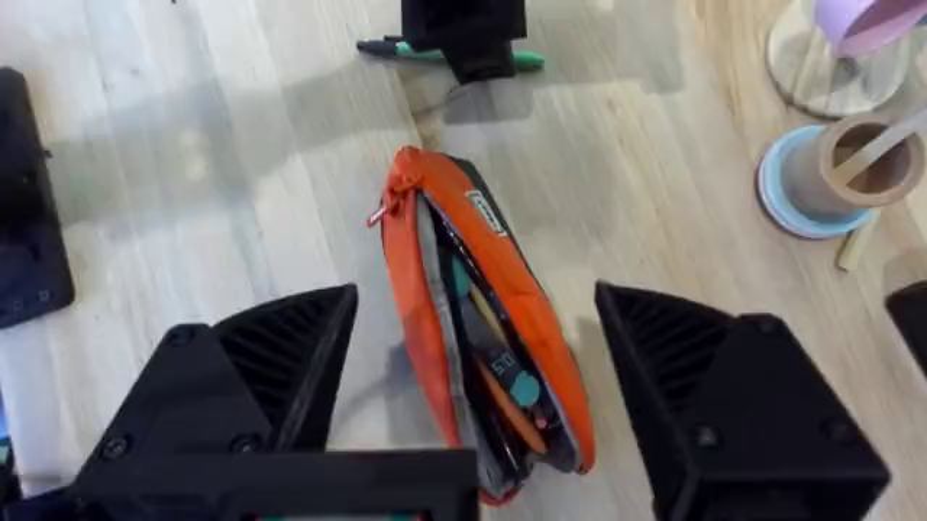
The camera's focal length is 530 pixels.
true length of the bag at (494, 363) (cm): 21.4
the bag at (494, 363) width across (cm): 8.9
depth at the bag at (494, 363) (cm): 34.6
